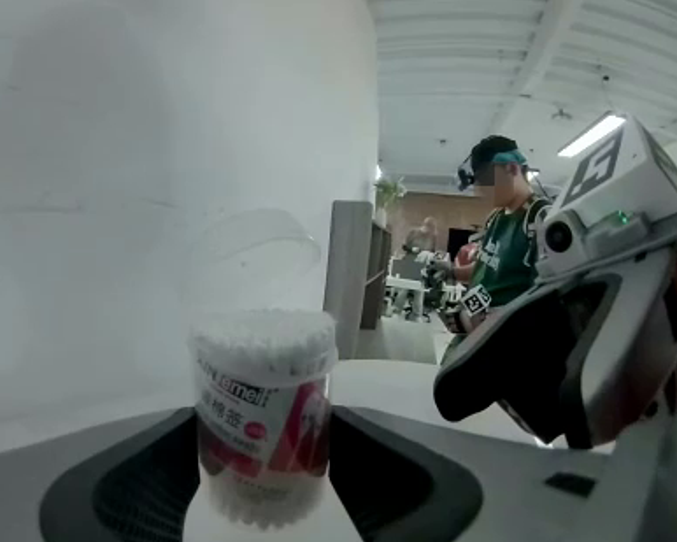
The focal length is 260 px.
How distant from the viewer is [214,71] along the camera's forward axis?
306mm

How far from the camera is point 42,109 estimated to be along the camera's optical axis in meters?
0.11

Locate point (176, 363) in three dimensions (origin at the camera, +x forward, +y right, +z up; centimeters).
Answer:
(29.5, -21.0, -12.6)

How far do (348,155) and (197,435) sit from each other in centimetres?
109.8

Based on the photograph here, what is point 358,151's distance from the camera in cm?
121.3

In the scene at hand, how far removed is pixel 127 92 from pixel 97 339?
0.27 meters

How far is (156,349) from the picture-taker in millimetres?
264

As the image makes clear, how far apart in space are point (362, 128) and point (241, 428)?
142.7 centimetres

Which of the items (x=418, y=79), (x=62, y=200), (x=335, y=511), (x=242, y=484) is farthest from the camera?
(x=418, y=79)

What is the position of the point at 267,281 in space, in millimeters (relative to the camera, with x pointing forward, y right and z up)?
(521, -142, -21)

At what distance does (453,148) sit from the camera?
152.38 inches

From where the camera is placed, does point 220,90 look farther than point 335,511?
Yes

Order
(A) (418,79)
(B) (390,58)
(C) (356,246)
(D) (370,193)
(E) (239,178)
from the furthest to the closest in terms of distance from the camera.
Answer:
(A) (418,79), (B) (390,58), (D) (370,193), (C) (356,246), (E) (239,178)

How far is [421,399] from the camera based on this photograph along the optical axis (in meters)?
0.27

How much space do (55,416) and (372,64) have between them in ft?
7.04

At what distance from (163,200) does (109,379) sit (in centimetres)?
21.6

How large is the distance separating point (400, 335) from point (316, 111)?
117.1cm

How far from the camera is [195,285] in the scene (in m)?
0.32

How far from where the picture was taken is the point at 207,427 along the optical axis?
0.227ft

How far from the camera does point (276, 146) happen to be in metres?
0.50

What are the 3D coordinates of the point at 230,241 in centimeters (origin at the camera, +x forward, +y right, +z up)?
(39.2, -16.8, 4.9)

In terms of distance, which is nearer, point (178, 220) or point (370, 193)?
point (178, 220)

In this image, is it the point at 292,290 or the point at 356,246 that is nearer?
the point at 292,290
